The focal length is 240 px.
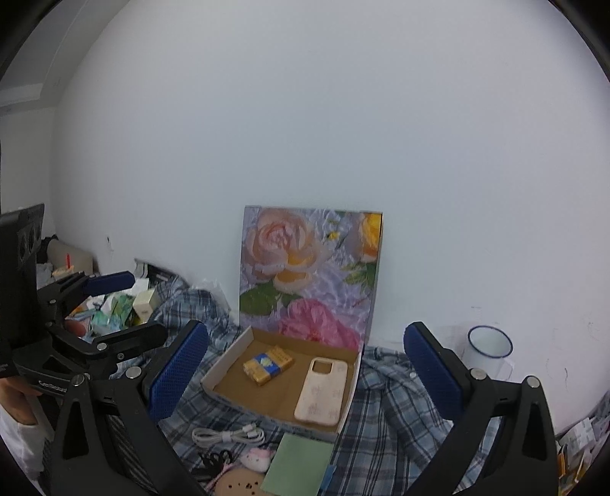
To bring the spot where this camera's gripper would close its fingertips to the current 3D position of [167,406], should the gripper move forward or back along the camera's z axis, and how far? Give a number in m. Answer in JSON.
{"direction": "back", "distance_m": 0.069}

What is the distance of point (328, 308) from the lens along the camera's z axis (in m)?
0.45

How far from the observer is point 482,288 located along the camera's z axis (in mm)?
387

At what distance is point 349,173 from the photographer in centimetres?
42.1

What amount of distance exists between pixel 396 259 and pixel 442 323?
0.617 feet

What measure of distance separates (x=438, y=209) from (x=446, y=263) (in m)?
0.11

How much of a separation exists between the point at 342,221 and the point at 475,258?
0.930 feet

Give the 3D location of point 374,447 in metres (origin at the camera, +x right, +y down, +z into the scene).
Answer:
(0.102, 0.282, 0.245)

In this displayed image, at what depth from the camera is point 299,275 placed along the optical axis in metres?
0.46

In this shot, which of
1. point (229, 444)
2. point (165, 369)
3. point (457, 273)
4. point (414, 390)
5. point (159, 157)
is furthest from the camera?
point (159, 157)

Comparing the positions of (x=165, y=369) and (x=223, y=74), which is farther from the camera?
(x=223, y=74)

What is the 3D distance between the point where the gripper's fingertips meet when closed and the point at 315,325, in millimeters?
345

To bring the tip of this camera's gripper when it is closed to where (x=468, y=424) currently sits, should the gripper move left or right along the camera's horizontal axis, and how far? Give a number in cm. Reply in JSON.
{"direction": "right", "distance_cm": 4.5}

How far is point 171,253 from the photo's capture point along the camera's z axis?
25.70 inches

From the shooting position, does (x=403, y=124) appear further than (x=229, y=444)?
Yes

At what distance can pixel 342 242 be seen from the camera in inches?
16.83

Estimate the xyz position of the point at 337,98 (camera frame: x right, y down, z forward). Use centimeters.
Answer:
(6.3, -30.6, 38.2)

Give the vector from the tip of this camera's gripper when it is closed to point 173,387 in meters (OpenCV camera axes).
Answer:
(-0.050, 0.013, -0.062)

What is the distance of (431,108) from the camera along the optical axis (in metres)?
0.33

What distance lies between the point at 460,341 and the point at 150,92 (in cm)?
118.3

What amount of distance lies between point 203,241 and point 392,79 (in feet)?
1.94

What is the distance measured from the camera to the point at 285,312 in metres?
0.48

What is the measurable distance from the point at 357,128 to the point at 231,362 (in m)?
0.51

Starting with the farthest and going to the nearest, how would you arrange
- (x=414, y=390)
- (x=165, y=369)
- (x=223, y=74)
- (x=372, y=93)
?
1. (x=223, y=74)
2. (x=372, y=93)
3. (x=414, y=390)
4. (x=165, y=369)

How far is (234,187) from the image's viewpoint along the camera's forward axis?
0.51 m

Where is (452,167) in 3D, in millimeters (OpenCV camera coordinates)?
(274, -163, 350)
